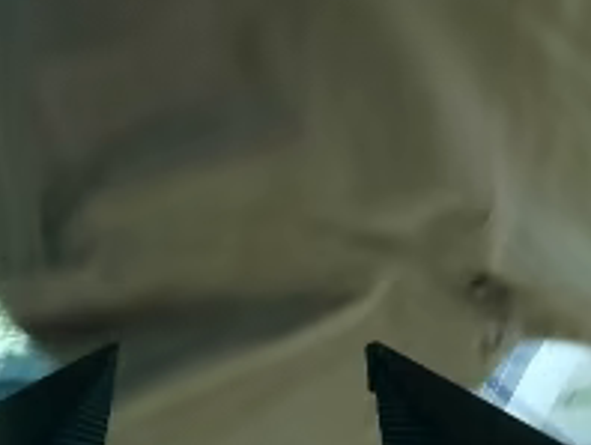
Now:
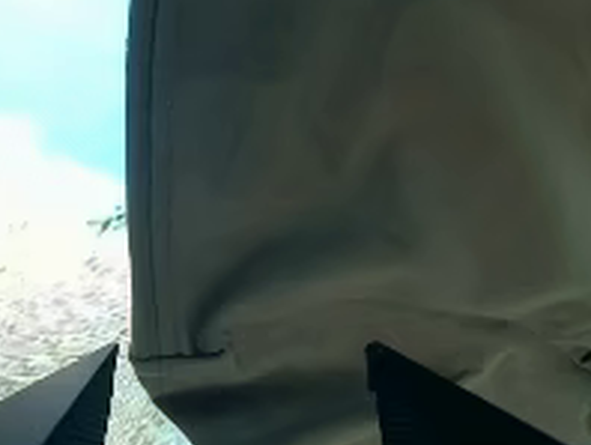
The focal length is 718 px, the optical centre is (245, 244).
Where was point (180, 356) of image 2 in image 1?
[51, 277]
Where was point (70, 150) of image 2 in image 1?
out of view
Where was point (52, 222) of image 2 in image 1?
out of view
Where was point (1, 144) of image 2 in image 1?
out of view
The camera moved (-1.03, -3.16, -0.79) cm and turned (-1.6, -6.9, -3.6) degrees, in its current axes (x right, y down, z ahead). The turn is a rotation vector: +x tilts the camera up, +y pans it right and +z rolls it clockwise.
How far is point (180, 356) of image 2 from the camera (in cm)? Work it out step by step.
In image 1: (51, 277)
Lens distortion: small
Without the rotation = (51, 277) rotated by (1.6, 6.9, 3.6) degrees = (140, 247)
Parallax in y = 247 − 356 = -109 px
Pixels from centre = 247 − 244 = 3 px
Depth = (focal length × move down − pixels from centre × move ahead) ÷ parallax = (718 × (-3.16) − 3 × (-0.79)) ÷ (-109) = (-2268.88 − (-2.37)) ÷ (-109) = -2266.51 ÷ (-109) = 20.8 cm
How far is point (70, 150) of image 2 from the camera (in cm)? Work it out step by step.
In image 1: out of view, so can't triangulate
Estimated depth ≈ 16.9 cm
